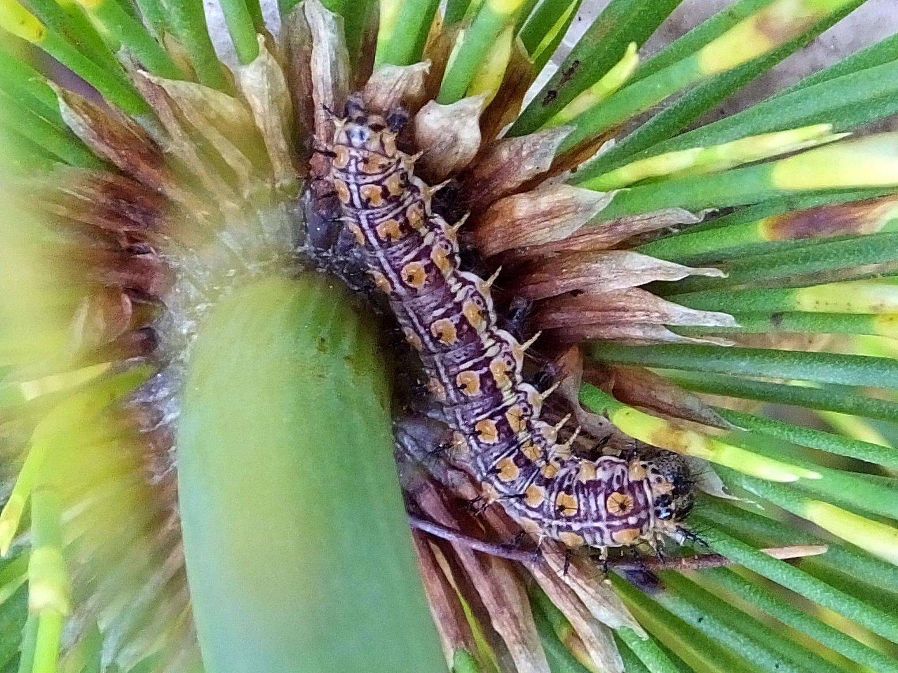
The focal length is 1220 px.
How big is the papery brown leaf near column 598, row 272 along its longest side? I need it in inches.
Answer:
0.5
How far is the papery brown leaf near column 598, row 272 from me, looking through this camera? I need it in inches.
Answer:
2.8
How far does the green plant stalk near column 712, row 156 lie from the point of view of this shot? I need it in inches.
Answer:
2.3
